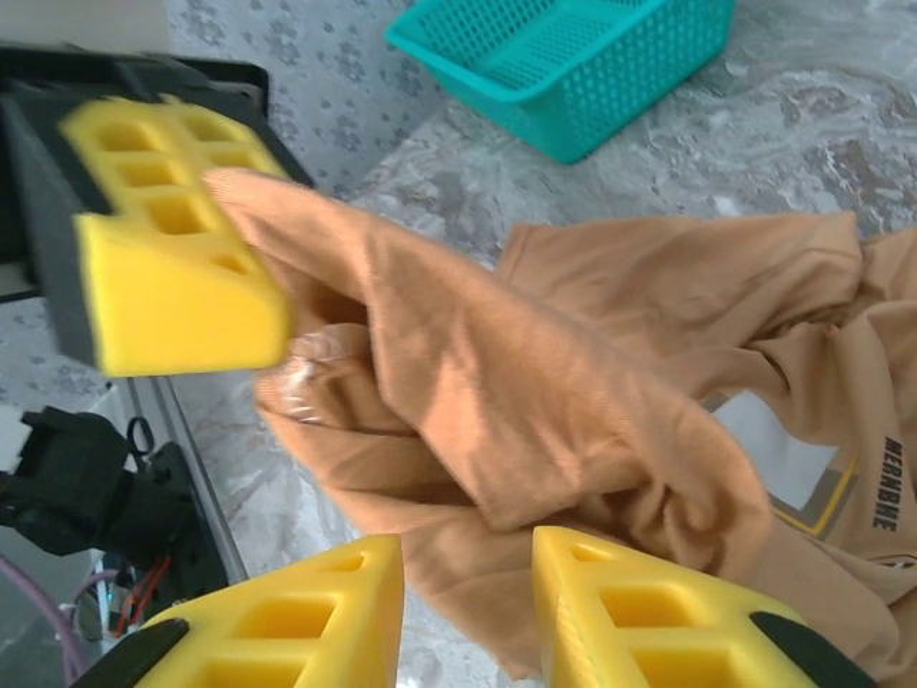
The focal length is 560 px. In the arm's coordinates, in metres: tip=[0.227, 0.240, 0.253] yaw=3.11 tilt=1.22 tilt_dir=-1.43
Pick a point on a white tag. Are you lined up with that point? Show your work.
White tag: pixel (791, 465)
Going straight down, the gripper lands at: (505, 588)
Error right in the picture ≈ 0.083 m
Error up in the picture ≈ 0.109 m
Picture right, in the arm's axes = (cos(yaw), sin(yaw)) = (cos(3.11), sin(3.11)) = (-1.000, 0.032)
Picture up, in the arm's axes = (-sin(yaw), cos(yaw)) = (-0.032, -1.000)
Move = error right * picture right + error up * picture up = 0.083 * (-1.000, 0.032) + 0.109 * (-0.032, -1.000) = (-0.086, -0.106) m
Target = tip + move = (0.227, 0.240) + (-0.086, -0.106) = (0.141, 0.134) m
Distance to move = sqrt((-0.086)^2 + (-0.106)^2) = 0.136 m
Lined up (within 0.02 m)? 0.136 >= 0.02, so no
